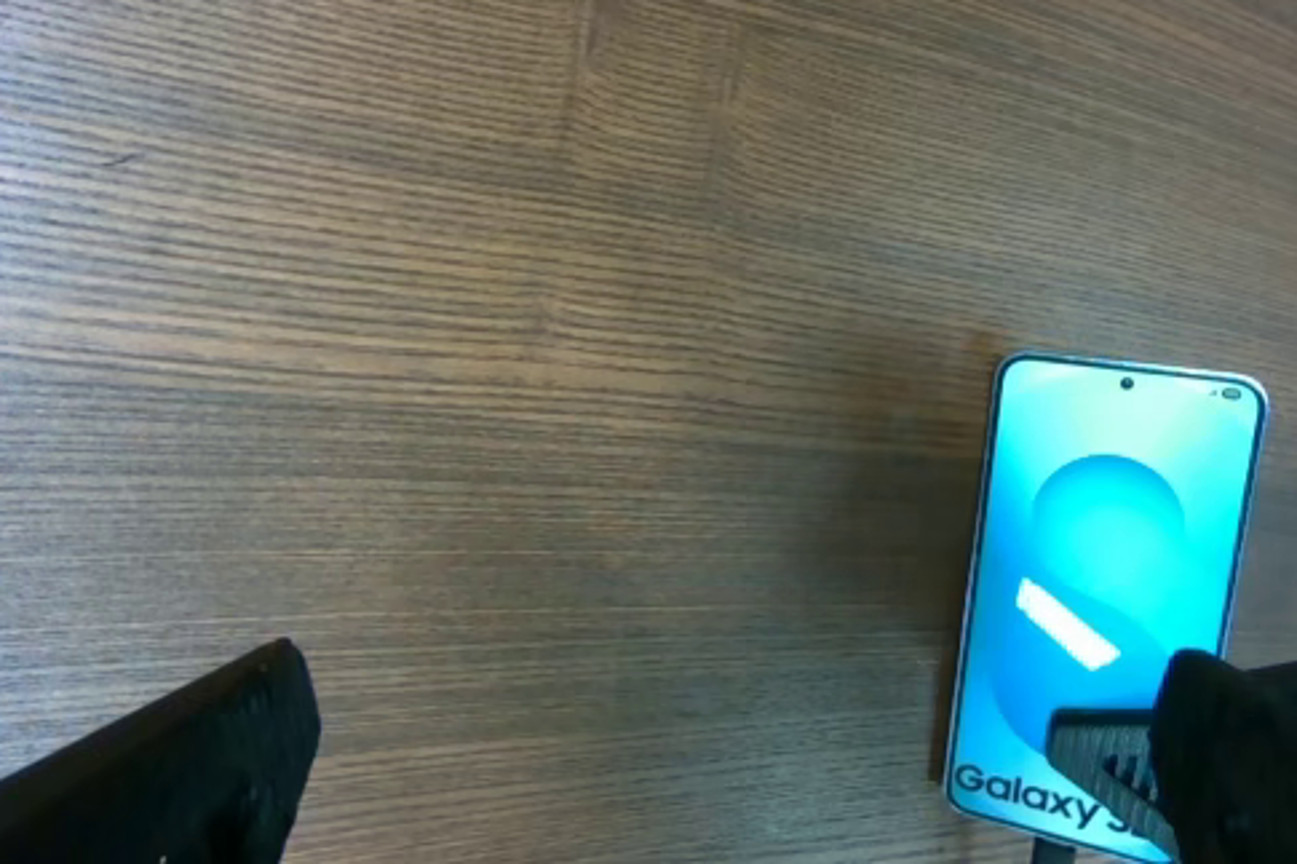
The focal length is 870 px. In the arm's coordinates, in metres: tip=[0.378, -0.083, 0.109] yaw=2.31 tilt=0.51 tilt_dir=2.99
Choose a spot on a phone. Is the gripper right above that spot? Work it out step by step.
Phone: at (1076, 640)
Going straight down, the gripper lands at: (537, 455)
Offset right in the image ~ 0.141 m
Offset up in the image ~ -0.059 m
Image right, in the arm's axes = (cos(yaw), sin(yaw)) = (cos(2.31), sin(2.31)) = (-0.674, 0.739)
Image up, in the arm's axes = (-sin(yaw), cos(yaw)) = (-0.739, -0.674)
Move = offset right * image right + offset up * image up = 0.141 * (-0.674, 0.739) + (-0.059) * (-0.739, -0.674) = (-0.051, 0.144) m
Target = tip + move = (0.378, -0.083) + (-0.051, 0.144) = (0.327, 0.061) m
Length of the move = sqrt((-0.051)**2 + 0.144**2) = 0.153 m
Lined up (within 0.02 m)? 0.153 >= 0.02, so no
